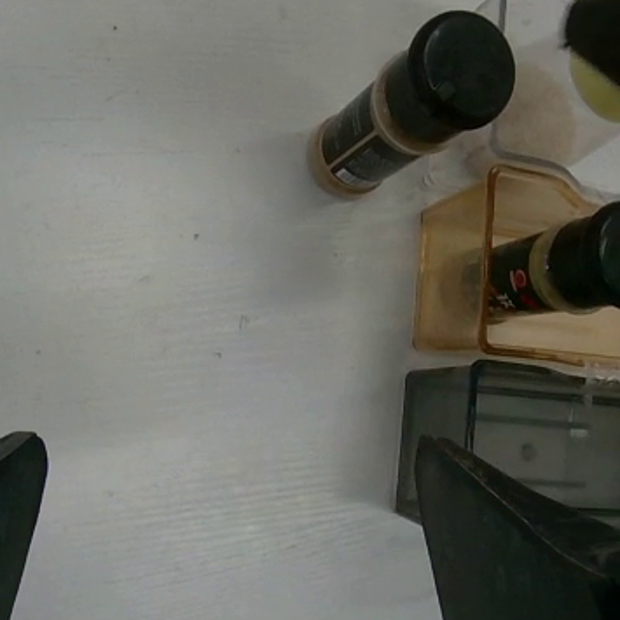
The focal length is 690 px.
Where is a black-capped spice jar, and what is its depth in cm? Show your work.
Location: (610, 257)
Edge pixels: (578, 221), (584, 312)
Span in pixels = √((584 - 578)² + (312 - 221)²) = 91 px
True span ≈ 3.5 cm
Depth = focal length · true span / span in pixels = 690 · 3.5 / 91 = 26.5 cm
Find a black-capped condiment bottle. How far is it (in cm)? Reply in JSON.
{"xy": [444, 88], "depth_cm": 23.3}
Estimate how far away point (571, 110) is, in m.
0.29
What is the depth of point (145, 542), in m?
0.31
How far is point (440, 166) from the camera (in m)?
0.34
